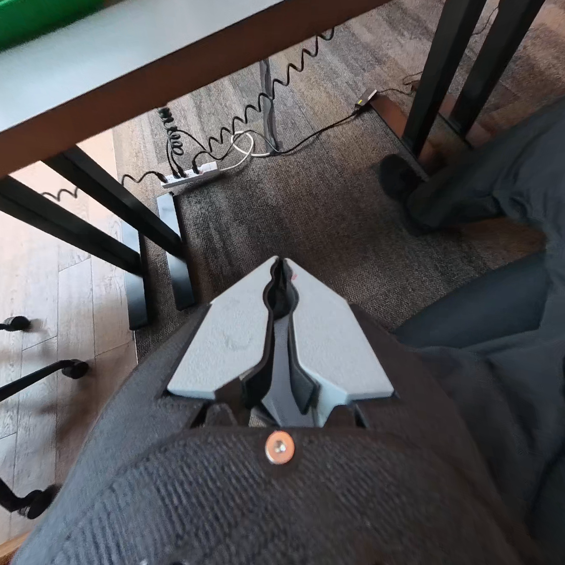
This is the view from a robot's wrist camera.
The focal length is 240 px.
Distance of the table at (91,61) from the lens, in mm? 221 mm, roughly.
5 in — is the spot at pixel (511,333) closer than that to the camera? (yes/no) No
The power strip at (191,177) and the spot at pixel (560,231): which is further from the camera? The power strip at (191,177) is deeper.
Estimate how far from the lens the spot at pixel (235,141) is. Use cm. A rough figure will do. Roughly 113 cm from the viewpoint.
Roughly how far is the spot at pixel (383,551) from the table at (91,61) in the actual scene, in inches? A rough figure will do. 14 in or so.
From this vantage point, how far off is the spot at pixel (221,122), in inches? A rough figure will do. About 47 in.
